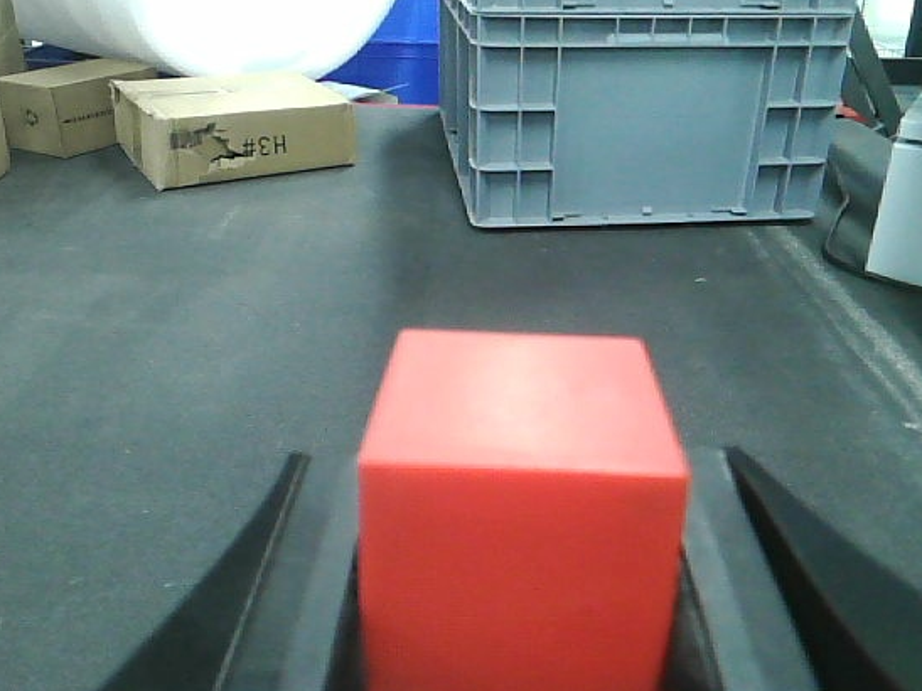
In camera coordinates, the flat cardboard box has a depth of 40 inches.
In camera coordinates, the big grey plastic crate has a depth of 33 inches.
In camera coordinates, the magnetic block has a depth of 3 inches.
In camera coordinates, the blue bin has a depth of 62 inches.
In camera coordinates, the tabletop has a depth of 23 inches.
